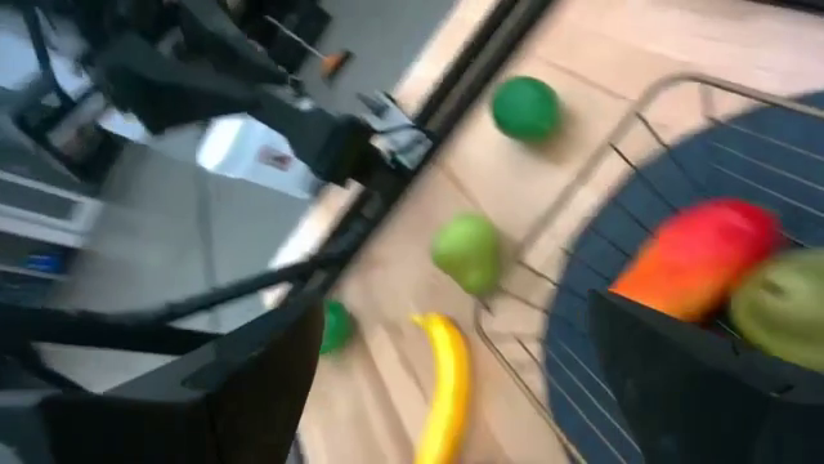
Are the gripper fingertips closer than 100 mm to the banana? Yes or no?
No
